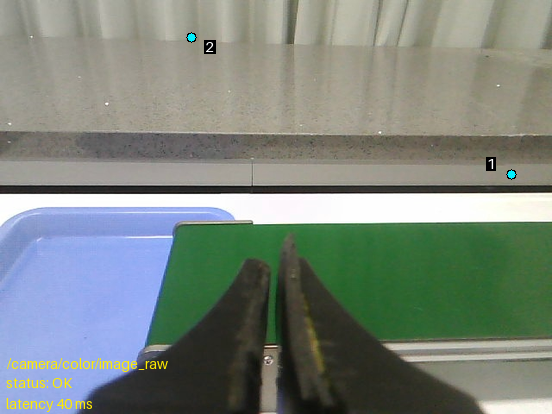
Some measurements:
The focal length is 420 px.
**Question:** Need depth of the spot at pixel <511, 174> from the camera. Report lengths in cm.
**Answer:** 63.1

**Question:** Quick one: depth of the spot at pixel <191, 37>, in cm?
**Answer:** 112.8

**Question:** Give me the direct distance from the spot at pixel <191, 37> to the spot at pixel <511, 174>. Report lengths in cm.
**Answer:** 84.9

